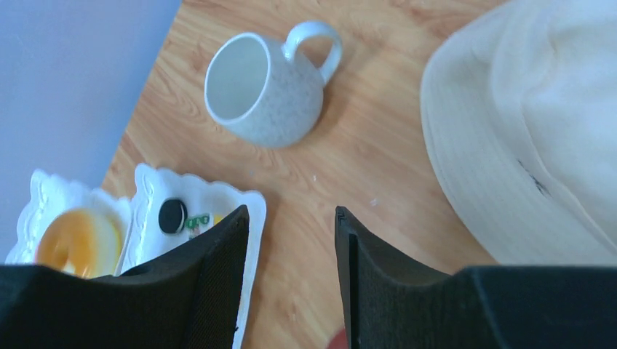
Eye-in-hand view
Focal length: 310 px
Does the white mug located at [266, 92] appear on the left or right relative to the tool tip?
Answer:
left
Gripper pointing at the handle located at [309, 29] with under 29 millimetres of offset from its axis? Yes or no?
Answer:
yes
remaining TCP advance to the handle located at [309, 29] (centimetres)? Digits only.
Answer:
15.5
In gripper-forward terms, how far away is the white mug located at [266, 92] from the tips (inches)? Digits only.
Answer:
4.7
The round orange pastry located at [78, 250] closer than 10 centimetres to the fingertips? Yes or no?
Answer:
no
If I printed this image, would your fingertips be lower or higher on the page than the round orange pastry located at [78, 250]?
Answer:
higher
